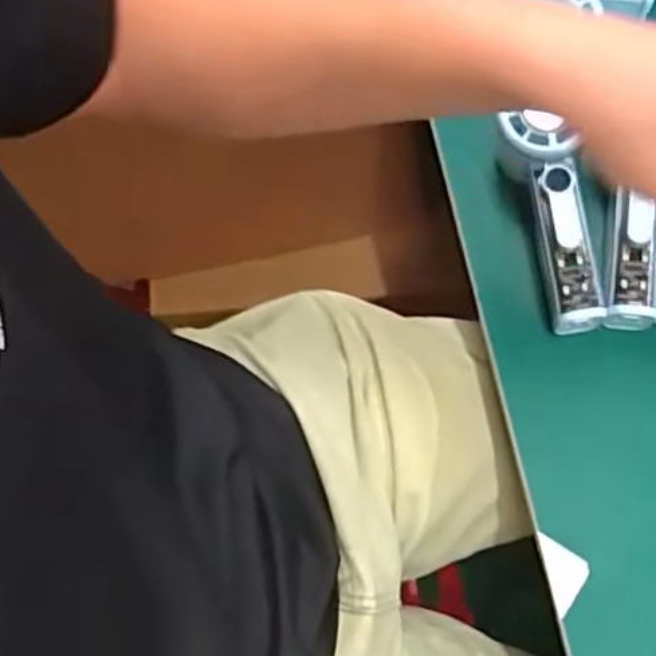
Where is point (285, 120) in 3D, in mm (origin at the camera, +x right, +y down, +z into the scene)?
(-17, -101, 393)

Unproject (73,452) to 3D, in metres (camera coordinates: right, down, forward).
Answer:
(-0.085, 0.044, 0.282)

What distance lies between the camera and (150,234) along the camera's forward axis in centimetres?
95.2

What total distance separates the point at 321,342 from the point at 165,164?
0.459m

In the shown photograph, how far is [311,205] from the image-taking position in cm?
91.3

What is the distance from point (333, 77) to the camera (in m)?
0.358

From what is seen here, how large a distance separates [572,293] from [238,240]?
0.571 m

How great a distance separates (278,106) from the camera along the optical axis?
387 mm

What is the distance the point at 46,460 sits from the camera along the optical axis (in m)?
0.273

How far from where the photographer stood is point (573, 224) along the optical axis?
0.438 m

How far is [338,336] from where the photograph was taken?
0.543m

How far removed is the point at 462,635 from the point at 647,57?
442 mm

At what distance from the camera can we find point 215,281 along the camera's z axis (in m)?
0.957

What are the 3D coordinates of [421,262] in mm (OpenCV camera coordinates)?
(114, -74, 887)

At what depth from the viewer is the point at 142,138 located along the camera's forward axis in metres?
0.913

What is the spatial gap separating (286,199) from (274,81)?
54.1 cm
